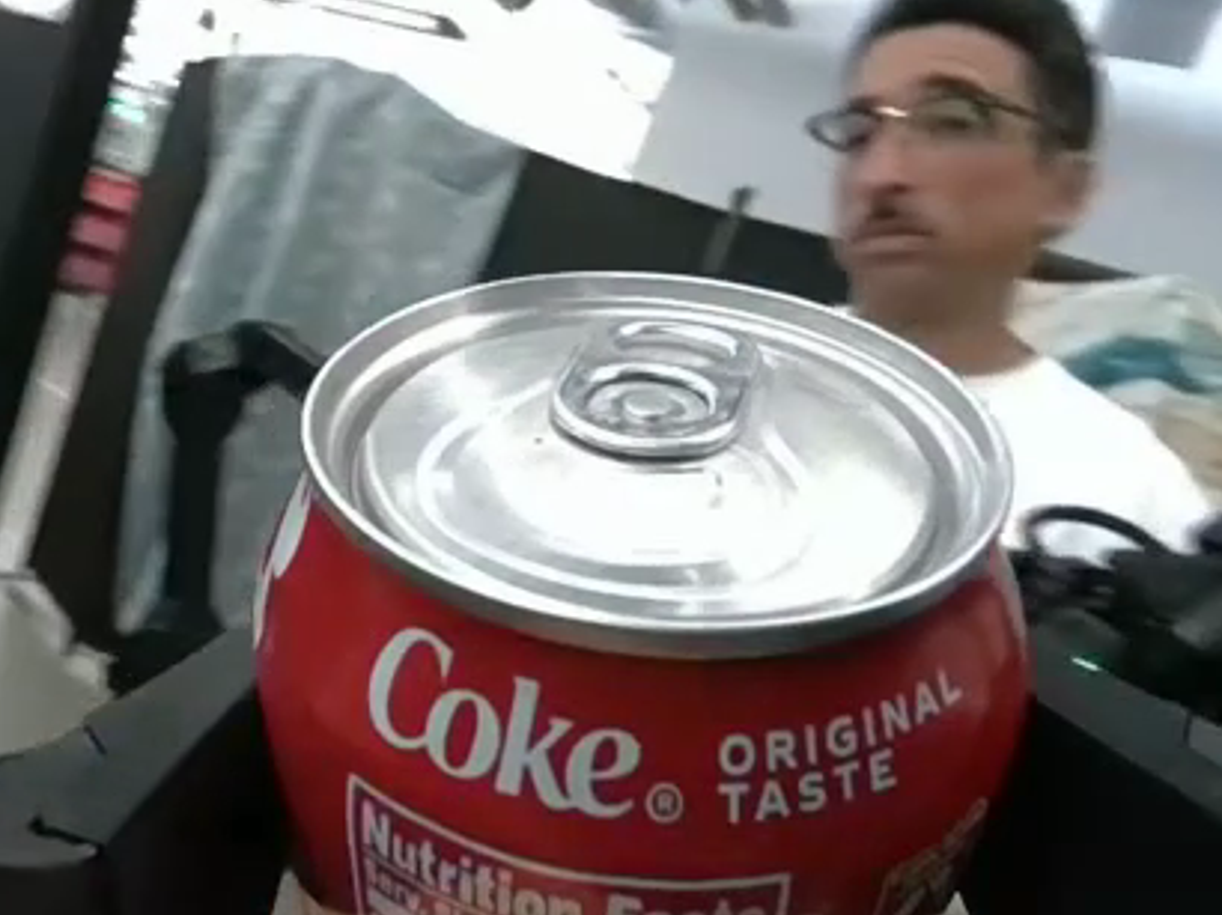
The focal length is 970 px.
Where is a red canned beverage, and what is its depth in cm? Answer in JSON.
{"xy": [642, 624], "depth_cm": 6.4}
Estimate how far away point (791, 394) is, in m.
0.09
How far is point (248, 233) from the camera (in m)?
2.59
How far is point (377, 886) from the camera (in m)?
0.07
